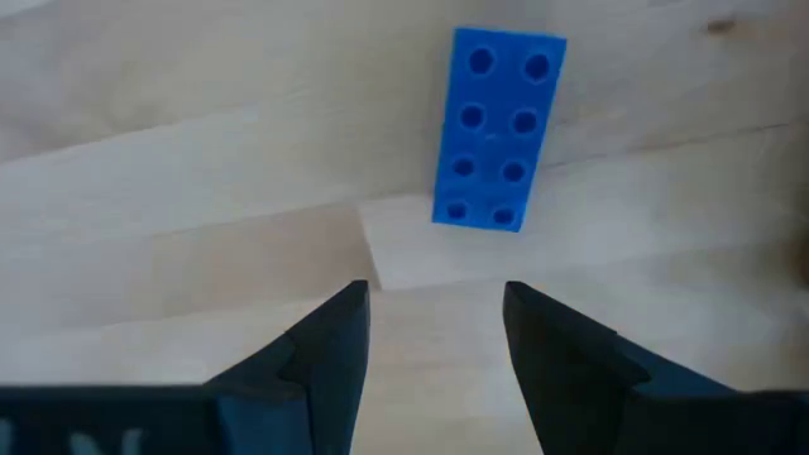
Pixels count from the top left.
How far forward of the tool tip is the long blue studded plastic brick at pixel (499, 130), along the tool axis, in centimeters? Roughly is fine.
3
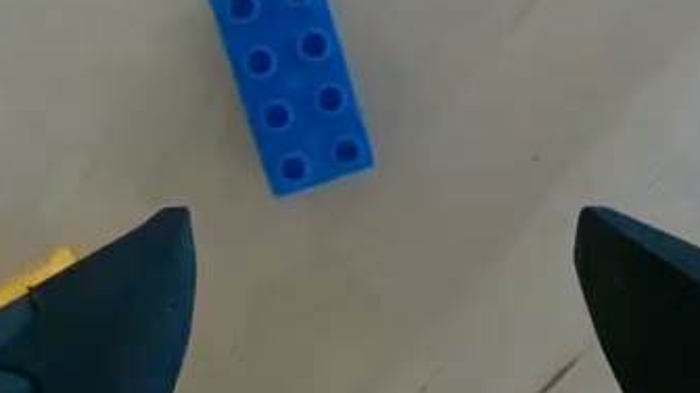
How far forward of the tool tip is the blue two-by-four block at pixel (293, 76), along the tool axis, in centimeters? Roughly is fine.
9
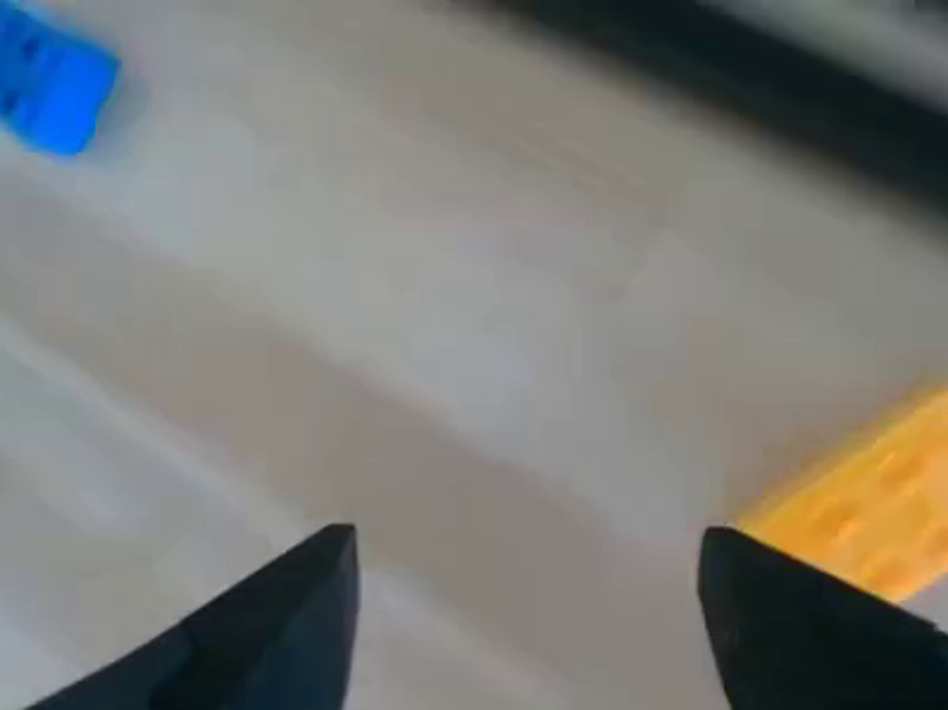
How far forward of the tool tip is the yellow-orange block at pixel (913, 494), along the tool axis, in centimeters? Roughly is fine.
6
